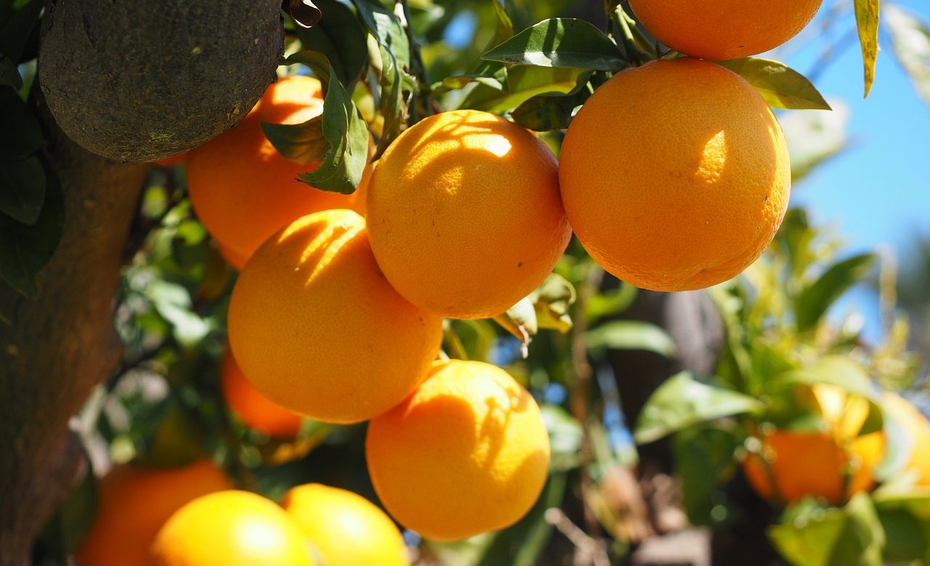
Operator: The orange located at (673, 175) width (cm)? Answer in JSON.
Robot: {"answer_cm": 7.5}
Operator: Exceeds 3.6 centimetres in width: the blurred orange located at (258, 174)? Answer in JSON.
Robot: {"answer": true}
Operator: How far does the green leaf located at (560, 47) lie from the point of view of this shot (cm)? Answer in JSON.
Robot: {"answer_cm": 43.9}
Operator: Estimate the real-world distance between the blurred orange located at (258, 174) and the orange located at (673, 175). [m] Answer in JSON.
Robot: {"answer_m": 0.171}
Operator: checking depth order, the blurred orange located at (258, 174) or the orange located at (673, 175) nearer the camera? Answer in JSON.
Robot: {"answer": "orange"}
